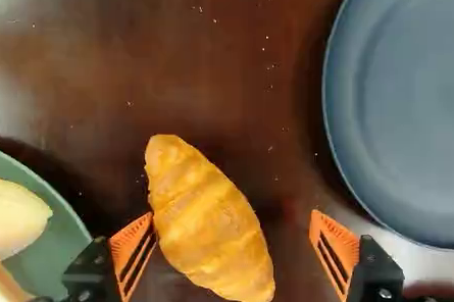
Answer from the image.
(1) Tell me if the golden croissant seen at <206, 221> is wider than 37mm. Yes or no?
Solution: yes
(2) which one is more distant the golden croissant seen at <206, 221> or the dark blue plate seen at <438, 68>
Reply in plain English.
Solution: Of the golden croissant seen at <206, 221> and the dark blue plate seen at <438, 68>, the camera is farther from the dark blue plate.
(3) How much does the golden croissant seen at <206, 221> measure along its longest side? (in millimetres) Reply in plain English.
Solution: Judging from the image, the golden croissant seen at <206, 221> is about 116mm long.
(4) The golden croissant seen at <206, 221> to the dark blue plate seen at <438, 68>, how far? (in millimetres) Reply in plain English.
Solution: Between the golden croissant seen at <206, 221> and the dark blue plate seen at <438, 68>, the distance is 219mm.
